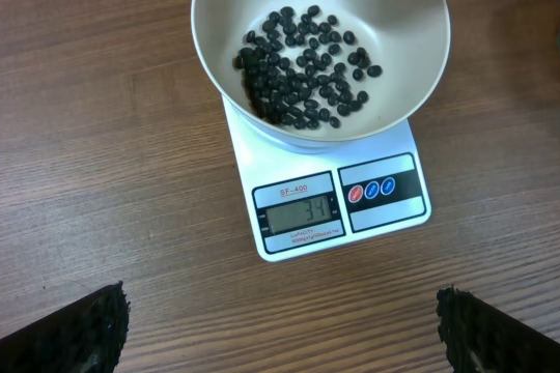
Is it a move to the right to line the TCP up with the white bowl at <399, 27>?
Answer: Yes
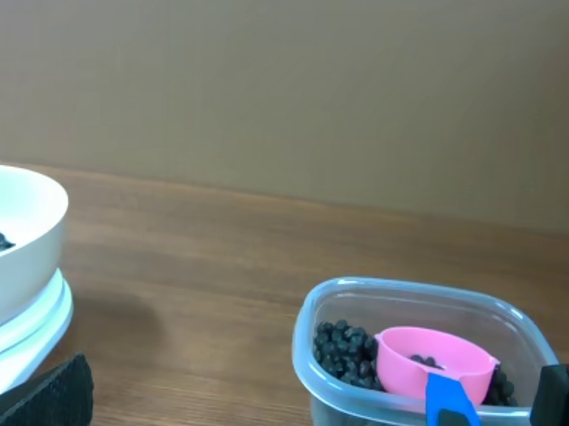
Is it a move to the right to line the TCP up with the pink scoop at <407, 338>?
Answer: Yes
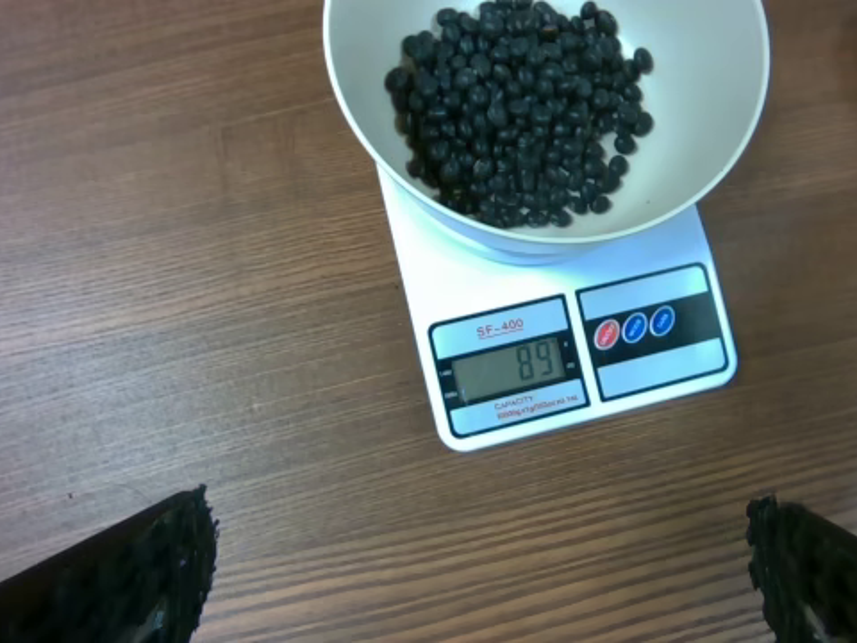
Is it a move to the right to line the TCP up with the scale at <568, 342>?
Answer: Yes
